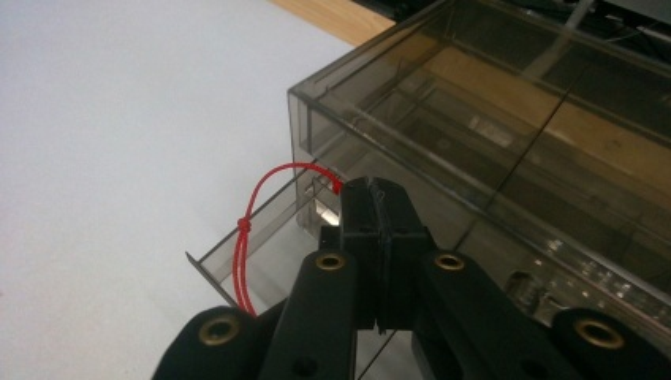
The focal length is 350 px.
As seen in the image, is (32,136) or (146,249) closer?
(146,249)

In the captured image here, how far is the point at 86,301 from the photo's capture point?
0.603ft

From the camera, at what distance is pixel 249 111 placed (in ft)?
0.895

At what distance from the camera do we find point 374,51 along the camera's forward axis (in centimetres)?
14.5

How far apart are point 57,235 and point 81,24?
241 mm

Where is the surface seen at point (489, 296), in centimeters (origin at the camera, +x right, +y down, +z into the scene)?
(2.8, 1.9, 6.2)

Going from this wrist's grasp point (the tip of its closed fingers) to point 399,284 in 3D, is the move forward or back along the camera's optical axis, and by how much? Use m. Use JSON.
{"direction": "back", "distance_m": 0.033}

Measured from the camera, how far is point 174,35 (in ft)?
1.076

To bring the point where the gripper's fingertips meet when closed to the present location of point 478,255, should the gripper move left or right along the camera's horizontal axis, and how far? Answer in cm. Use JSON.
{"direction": "right", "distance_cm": 4.1}

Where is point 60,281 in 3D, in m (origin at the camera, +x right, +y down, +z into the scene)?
(-0.152, 0.051, 0.189)

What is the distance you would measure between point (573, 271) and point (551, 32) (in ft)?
0.441

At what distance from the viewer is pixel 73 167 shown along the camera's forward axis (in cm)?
23.4

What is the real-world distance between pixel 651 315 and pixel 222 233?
0.194 m

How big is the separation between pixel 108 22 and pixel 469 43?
0.340 m

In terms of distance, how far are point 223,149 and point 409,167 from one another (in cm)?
17.2

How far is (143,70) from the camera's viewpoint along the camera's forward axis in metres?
0.296

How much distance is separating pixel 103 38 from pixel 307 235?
0.931ft

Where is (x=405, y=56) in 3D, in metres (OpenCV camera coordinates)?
(0.035, -0.065, 0.168)

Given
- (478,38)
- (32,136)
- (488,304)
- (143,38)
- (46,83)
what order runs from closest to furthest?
(488,304) < (478,38) < (32,136) < (46,83) < (143,38)

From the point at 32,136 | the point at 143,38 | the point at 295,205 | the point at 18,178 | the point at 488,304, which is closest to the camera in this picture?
the point at 488,304

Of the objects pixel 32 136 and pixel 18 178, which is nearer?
pixel 18 178

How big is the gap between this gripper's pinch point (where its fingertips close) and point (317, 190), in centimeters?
6.1

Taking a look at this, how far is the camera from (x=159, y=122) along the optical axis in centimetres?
26.1

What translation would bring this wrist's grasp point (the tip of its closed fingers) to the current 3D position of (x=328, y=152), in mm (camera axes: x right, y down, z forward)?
(-12, -22, 29)

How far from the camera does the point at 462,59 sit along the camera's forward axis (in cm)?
20.5

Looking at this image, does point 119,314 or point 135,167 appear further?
point 135,167

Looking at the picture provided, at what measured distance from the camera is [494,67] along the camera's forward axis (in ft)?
0.650
